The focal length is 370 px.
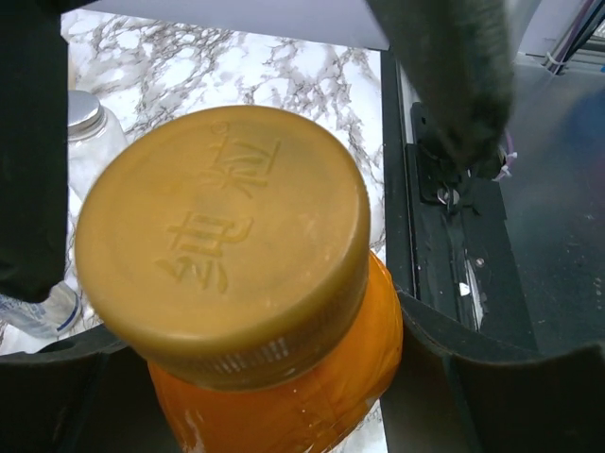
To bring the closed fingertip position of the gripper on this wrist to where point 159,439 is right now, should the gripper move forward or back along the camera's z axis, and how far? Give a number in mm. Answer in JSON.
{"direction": "back", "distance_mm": 59}

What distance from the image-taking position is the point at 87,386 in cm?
6.0

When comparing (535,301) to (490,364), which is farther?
(535,301)

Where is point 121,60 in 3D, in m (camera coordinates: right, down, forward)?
(-0.296, -0.274, 0.590)

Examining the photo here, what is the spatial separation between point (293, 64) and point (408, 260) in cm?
39.4

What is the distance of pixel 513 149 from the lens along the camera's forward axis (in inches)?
21.90

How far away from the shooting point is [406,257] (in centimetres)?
44.6

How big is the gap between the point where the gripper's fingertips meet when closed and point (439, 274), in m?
0.329

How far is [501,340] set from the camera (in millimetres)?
391

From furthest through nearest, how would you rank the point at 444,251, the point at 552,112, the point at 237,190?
1. the point at 552,112
2. the point at 444,251
3. the point at 237,190

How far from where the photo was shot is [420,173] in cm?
51.1

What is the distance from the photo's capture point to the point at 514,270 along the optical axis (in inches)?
17.29

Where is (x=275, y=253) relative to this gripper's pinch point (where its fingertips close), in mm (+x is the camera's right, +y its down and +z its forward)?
(3, -16, -108)

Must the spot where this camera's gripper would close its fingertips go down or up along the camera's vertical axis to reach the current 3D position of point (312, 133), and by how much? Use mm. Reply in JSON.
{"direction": "up", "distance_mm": 32}

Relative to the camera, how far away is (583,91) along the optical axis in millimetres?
655

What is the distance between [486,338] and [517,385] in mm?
36

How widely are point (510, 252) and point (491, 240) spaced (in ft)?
0.089

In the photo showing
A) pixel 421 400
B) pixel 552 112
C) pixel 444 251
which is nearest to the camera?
pixel 421 400

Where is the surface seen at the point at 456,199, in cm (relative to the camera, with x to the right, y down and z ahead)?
(19.9, -4.2, 48.7)

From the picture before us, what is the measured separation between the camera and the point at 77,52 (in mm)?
591

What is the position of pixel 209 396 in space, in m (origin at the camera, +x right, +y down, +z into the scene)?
(-0.017, 0.029, 0.064)

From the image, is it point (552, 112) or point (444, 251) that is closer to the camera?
point (444, 251)

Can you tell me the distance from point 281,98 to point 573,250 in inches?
17.95

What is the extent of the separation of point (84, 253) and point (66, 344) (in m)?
0.046

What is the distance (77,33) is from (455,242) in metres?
0.688

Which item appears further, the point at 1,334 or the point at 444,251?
the point at 444,251

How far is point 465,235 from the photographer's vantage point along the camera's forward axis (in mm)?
462
